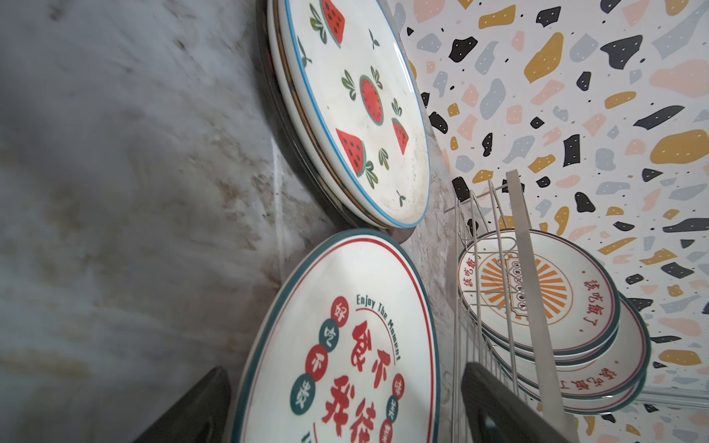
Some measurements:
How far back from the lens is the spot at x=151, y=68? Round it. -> Maybe 12 cm.
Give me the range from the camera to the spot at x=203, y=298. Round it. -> Looks like 11 cm.
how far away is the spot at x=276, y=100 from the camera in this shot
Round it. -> Looks like 14 cm.
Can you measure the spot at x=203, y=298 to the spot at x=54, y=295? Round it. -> 5 cm or so.
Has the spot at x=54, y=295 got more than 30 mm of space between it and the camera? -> yes
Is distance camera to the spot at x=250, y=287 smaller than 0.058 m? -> no
